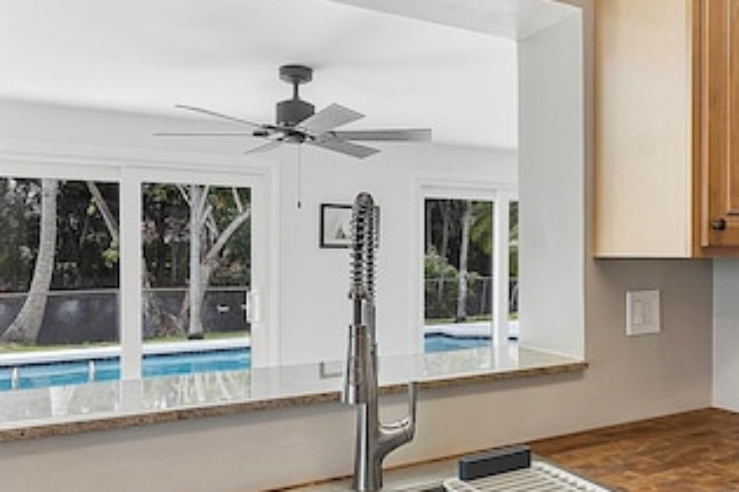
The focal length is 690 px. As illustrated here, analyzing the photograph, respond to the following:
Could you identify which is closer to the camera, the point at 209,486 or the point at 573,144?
the point at 209,486

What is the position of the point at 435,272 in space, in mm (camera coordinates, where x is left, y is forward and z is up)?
(-579, 5843, -233)

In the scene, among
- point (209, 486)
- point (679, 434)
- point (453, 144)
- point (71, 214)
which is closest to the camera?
point (209, 486)

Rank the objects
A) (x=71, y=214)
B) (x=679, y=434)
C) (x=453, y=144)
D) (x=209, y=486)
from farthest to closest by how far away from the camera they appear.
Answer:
(x=453, y=144), (x=71, y=214), (x=679, y=434), (x=209, y=486)

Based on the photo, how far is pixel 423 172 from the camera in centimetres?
571

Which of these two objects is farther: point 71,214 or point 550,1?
point 71,214

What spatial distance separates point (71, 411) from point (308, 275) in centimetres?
402

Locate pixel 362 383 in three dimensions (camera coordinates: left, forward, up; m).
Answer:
(0.01, 1.28, -0.25)

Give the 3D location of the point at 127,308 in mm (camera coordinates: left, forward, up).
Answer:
(1591, 4757, -420)

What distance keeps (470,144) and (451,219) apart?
665mm

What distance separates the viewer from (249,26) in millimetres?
2998

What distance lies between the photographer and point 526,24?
5.83 ft

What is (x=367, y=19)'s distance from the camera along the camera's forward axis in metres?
2.82

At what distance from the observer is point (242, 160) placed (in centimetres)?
501

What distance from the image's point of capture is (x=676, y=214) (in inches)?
55.9

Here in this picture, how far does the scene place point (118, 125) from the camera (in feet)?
15.5

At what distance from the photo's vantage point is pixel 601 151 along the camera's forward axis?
1637 millimetres

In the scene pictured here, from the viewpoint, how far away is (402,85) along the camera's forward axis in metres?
3.88

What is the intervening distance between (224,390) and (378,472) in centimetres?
35

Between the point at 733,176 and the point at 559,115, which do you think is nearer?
the point at 733,176

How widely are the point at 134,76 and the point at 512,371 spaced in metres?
3.00

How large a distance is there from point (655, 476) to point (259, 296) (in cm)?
406

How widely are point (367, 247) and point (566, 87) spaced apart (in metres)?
0.74
